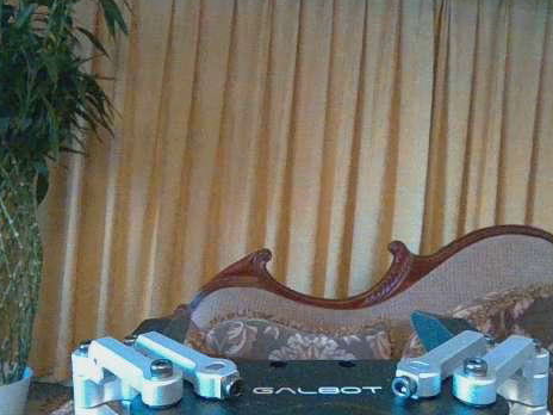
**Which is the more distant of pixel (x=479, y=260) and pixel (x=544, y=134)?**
Pixel (x=544, y=134).

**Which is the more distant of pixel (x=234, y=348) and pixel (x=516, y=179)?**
Pixel (x=516, y=179).

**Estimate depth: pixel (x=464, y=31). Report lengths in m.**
2.55 m.

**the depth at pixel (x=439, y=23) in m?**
2.53 m.

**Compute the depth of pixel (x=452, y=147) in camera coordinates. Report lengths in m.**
2.54 m.

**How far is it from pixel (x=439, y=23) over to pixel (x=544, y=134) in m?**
0.83 m.

